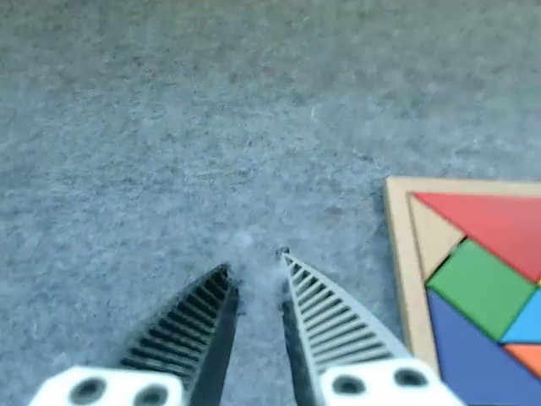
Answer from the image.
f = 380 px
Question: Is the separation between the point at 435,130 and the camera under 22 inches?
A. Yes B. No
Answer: A

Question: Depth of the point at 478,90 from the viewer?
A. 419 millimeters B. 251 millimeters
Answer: B

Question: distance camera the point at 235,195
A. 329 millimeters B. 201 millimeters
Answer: B

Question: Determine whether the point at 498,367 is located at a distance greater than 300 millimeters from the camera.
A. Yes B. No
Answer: B

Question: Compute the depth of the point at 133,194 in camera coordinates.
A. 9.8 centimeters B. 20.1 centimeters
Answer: B

